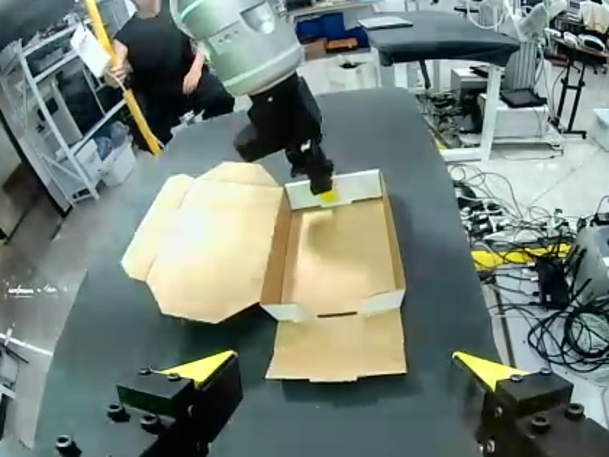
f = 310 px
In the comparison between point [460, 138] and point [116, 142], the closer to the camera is point [460, 138].
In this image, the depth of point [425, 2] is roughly 2934 mm.
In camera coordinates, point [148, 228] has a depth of 358 mm.
